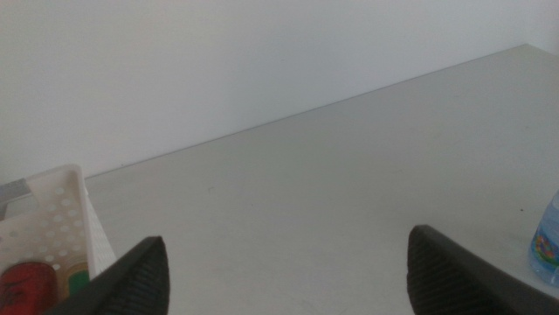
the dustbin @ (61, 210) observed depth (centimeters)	43.2
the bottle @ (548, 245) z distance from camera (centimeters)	38.6
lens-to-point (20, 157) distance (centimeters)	58.0
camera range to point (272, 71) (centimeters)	64.8
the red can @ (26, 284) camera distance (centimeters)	41.3
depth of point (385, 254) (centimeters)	45.6
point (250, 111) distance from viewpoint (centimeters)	67.4
